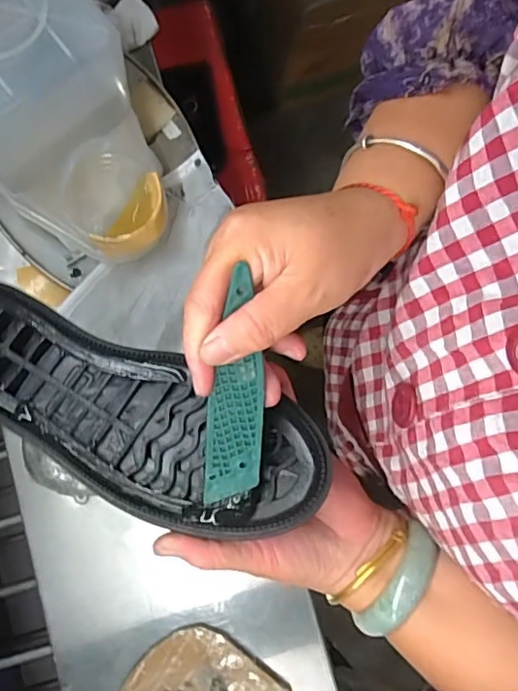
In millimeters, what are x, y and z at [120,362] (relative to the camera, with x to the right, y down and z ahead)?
(-83, 9, 322)

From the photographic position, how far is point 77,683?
20.46 inches

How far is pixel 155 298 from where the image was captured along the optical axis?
50.5 cm

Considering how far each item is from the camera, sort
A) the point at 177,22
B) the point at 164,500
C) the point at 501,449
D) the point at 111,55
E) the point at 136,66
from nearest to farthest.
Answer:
1. the point at 501,449
2. the point at 164,500
3. the point at 111,55
4. the point at 136,66
5. the point at 177,22

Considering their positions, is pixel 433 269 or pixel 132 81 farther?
pixel 132 81

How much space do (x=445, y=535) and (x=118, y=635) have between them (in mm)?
387

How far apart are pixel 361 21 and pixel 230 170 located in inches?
16.26

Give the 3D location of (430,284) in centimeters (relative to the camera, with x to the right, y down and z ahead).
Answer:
(8.3, -3.1, 28.2)

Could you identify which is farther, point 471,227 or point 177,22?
point 177,22

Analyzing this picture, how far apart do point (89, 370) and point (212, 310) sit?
0.380 ft

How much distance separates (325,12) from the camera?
900 mm

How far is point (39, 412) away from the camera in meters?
0.32

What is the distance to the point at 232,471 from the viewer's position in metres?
0.29

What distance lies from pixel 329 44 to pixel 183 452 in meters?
0.93

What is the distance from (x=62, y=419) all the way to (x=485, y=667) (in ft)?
0.86

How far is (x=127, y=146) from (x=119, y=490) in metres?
0.32

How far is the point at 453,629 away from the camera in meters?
0.32

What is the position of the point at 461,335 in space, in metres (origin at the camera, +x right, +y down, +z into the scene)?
(0.092, -0.005, 0.265)

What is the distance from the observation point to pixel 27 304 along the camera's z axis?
1.095ft

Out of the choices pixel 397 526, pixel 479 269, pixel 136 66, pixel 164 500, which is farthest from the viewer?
pixel 136 66

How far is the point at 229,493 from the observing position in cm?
28.8

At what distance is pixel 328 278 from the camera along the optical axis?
249mm

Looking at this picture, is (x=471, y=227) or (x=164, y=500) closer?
(x=471, y=227)
